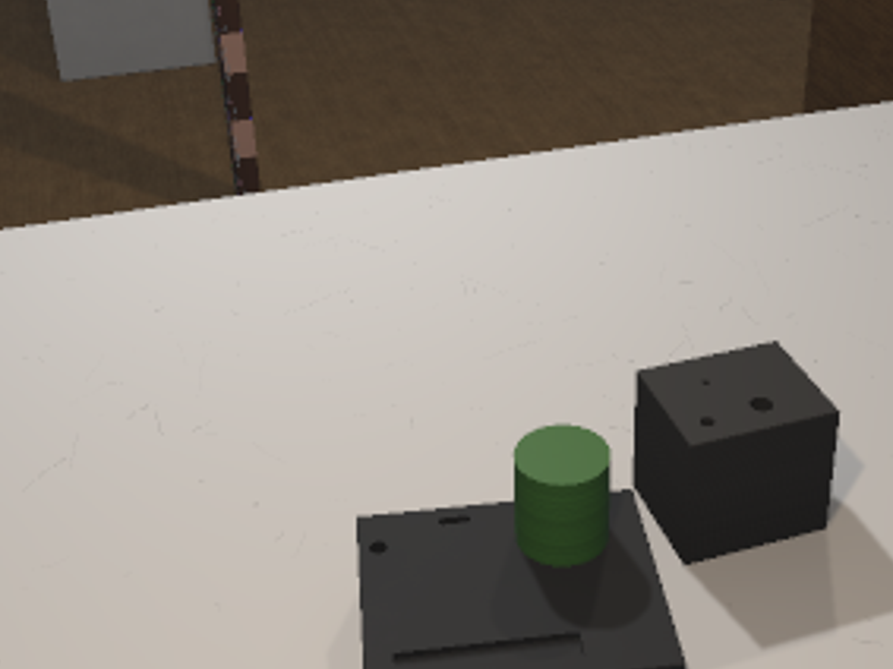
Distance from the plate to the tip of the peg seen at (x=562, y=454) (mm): 47mm
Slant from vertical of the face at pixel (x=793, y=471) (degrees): 0 deg
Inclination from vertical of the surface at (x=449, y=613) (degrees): 90 deg
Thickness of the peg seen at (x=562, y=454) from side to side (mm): 44mm
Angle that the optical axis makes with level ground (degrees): 33 deg
